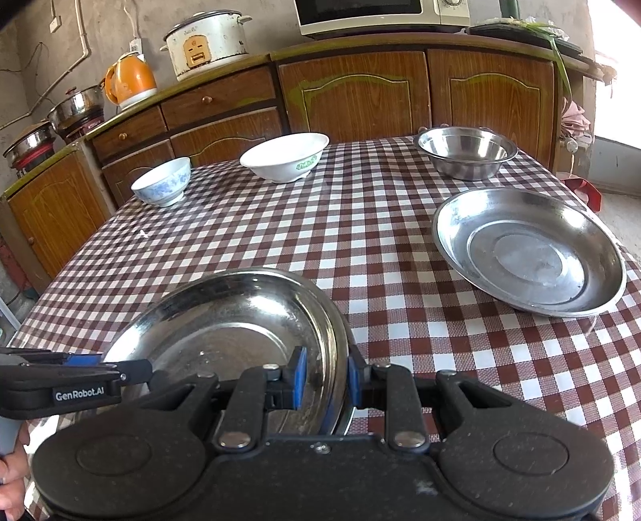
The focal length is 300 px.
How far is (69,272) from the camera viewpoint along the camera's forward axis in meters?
0.394

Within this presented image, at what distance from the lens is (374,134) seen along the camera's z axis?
689 mm

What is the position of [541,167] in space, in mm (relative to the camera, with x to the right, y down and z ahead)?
(375, -195, 378)

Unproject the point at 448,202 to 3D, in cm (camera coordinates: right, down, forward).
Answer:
(13.6, -8.4, 29.1)

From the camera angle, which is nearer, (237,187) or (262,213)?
(262,213)

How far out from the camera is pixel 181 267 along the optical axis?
34.2cm

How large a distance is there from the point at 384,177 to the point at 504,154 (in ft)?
0.656

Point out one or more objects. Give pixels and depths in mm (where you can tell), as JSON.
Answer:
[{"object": "rice cooker", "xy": [208, 40], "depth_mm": 641}, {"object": "orange kettle", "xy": [130, 82], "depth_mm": 728}, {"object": "white bowl", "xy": [284, 157]}, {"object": "wide steel plate", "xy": [224, 329], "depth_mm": 208}, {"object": "blue-patterned bowl", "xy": [162, 185], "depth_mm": 452}, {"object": "steel bowl", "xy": [465, 154], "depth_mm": 425}]

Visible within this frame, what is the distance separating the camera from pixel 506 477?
3.9 centimetres

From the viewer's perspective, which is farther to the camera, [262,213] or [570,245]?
[262,213]

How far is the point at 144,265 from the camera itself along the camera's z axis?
367 millimetres

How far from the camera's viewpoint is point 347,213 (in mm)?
365

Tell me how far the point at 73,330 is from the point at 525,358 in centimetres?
48.5

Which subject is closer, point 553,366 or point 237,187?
point 553,366

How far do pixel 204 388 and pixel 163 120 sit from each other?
94.8cm

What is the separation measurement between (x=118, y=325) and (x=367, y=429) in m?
0.290

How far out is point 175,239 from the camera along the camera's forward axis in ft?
1.314

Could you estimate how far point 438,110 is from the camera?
2.016 ft
